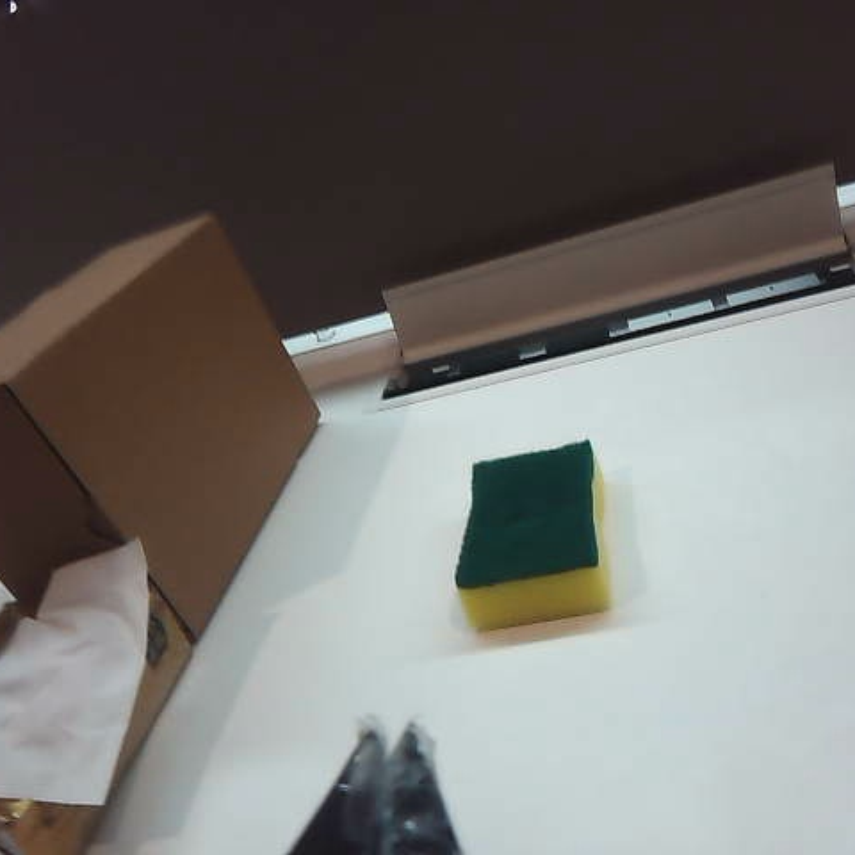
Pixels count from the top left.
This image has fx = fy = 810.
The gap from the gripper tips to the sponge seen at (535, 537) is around 11.9 inches.
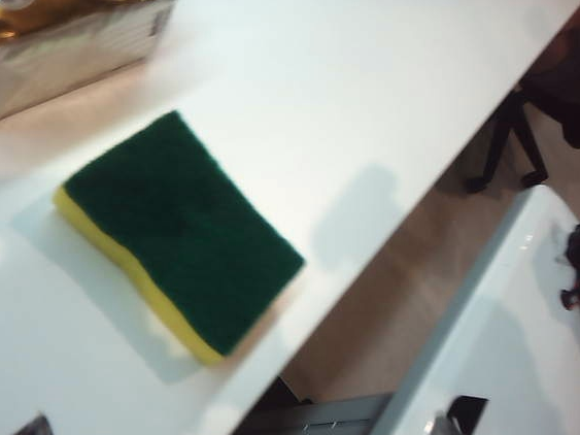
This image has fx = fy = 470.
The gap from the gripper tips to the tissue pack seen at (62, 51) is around 7.0 inches.
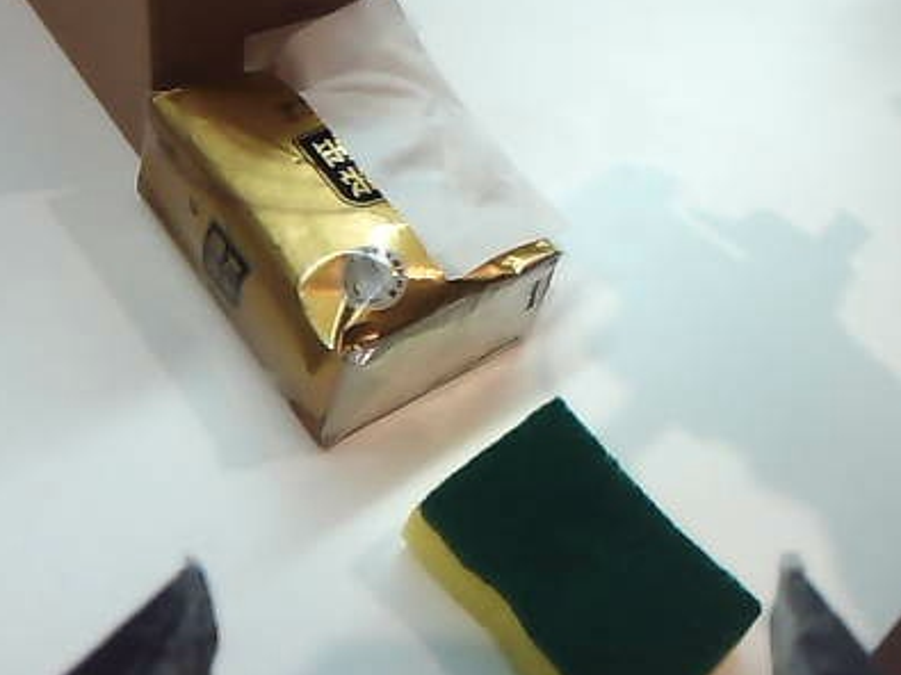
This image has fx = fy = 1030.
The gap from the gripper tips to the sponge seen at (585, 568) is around 10.2 inches.
